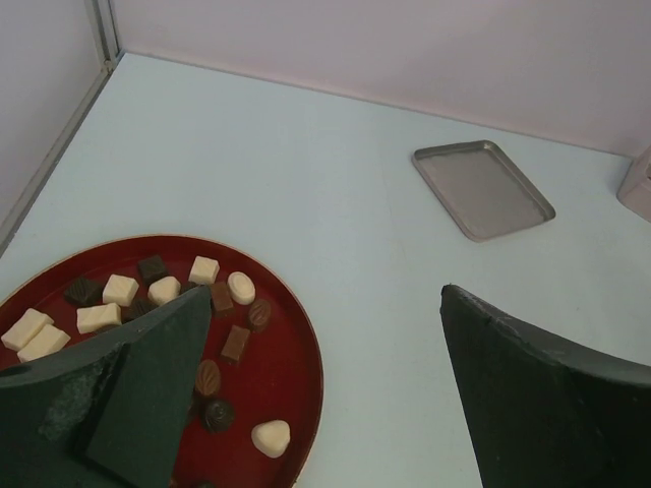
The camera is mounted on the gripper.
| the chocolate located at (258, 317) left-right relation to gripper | left |
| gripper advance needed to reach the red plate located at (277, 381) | 6.4 cm |
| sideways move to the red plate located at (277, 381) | left 4.8 cm |
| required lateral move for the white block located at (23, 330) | left |
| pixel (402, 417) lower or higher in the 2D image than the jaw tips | lower |
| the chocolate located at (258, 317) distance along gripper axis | 12.3 cm |
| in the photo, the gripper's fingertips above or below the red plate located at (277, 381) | above |
